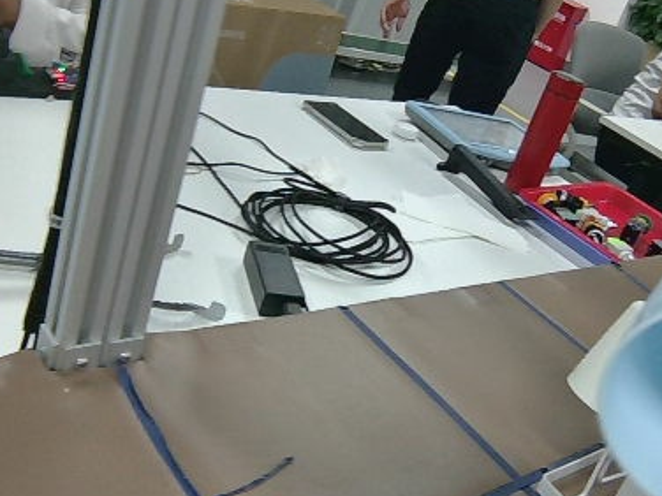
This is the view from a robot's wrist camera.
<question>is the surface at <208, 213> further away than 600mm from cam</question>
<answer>yes</answer>
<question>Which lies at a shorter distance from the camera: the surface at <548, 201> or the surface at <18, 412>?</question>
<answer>the surface at <18, 412></answer>
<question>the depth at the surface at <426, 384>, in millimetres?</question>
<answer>710mm</answer>
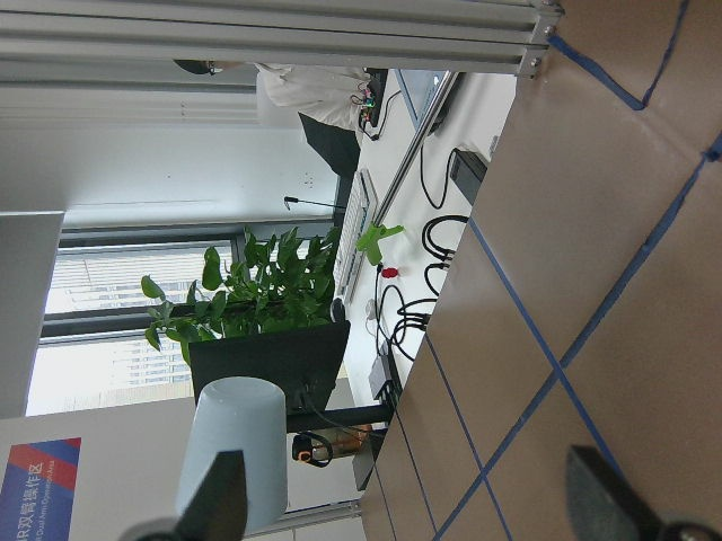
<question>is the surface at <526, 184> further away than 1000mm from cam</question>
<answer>no</answer>
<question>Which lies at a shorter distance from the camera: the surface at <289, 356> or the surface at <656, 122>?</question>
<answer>the surface at <656, 122></answer>
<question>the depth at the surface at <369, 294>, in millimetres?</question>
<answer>1390mm</answer>
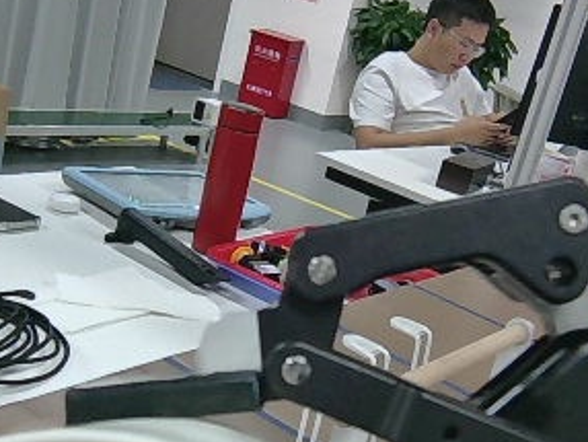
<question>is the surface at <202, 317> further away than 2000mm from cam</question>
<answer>no</answer>
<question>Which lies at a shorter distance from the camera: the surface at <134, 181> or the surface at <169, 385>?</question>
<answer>the surface at <169, 385></answer>
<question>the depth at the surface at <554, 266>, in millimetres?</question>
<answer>184mm</answer>
